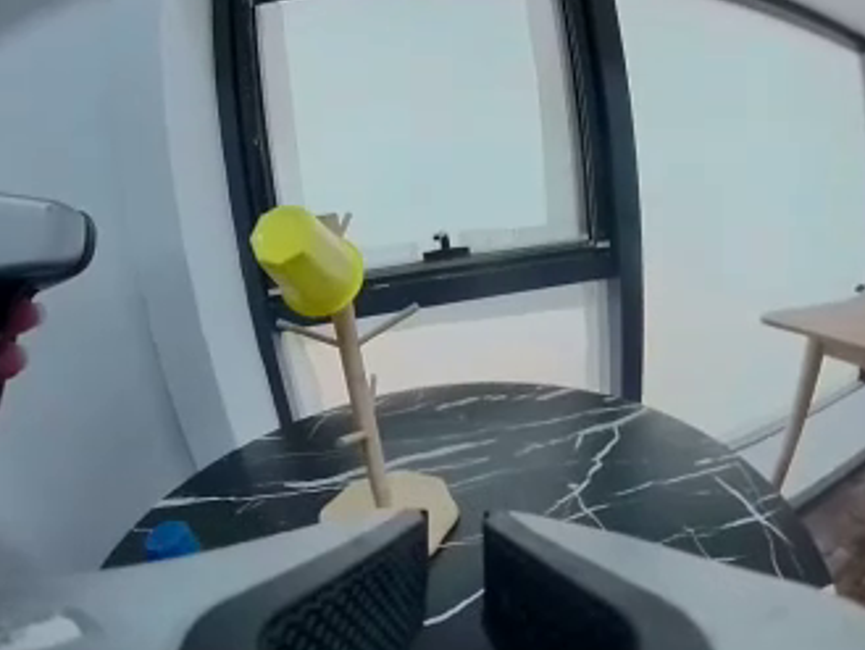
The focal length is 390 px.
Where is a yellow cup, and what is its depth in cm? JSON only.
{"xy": [308, 261], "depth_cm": 26.2}
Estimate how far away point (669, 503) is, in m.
0.38
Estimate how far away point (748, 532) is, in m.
0.31
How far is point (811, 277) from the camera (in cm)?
130.1
